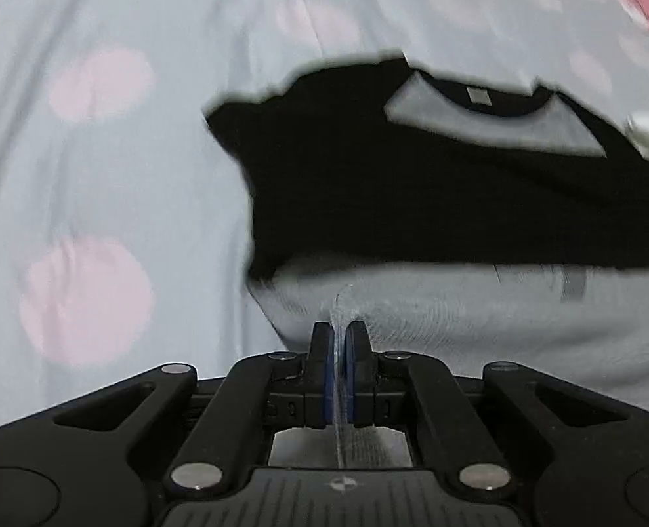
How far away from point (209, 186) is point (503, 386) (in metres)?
0.224

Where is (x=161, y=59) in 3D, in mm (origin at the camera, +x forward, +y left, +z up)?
(310, 117, 142)

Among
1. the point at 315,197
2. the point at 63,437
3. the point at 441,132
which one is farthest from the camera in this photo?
the point at 441,132

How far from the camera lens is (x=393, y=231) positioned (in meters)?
0.287

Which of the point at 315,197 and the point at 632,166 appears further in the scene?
the point at 632,166

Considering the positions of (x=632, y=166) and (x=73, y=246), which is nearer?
(x=73, y=246)

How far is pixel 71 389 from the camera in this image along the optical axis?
0.207 metres

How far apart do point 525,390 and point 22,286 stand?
0.238m

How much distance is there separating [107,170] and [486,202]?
0.244 meters

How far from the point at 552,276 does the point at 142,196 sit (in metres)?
0.267

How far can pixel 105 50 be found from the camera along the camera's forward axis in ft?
0.991

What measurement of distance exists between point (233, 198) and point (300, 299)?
0.072 m

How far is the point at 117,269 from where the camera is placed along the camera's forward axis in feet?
0.783

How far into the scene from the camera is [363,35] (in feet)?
1.259

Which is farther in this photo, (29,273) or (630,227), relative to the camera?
(630,227)

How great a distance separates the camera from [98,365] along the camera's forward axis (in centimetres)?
21.6

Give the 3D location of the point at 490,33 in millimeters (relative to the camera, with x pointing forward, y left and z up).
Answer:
(447, -173, 238)

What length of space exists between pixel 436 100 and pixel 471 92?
46mm

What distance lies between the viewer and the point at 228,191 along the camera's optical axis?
0.909 feet

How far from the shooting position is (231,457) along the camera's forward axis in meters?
0.067

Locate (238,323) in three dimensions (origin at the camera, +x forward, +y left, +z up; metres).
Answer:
(0.243, 0.043, -0.031)

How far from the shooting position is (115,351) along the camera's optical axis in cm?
22.1

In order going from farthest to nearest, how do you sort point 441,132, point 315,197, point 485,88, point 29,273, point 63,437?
point 485,88 > point 441,132 > point 315,197 > point 29,273 > point 63,437
